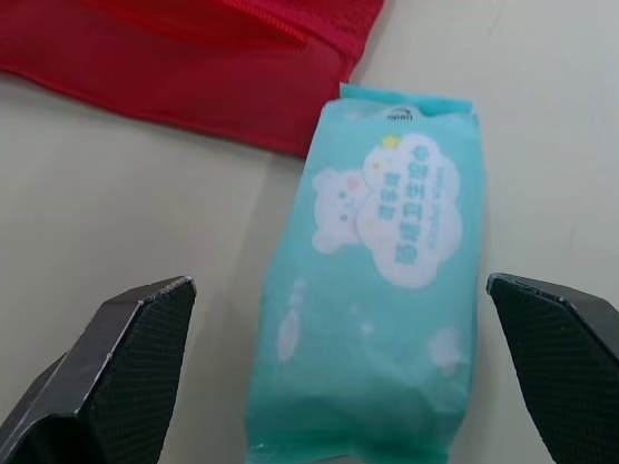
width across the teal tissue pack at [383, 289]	4.8 centimetres
